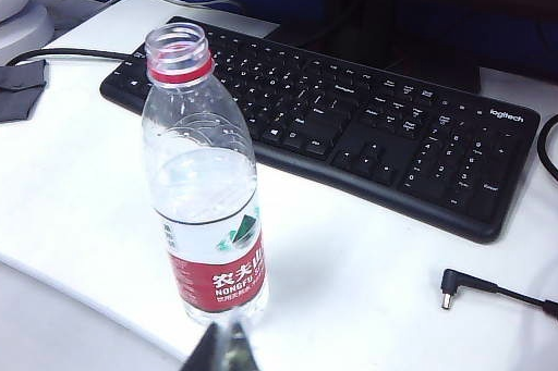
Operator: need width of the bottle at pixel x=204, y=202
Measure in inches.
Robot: 2.3 in
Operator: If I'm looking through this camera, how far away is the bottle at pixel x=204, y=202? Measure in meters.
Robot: 0.266 m
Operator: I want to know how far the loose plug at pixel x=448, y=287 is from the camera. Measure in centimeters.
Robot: 36.0 cm
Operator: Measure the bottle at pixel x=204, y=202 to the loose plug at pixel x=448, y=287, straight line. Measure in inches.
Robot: 8.0 in
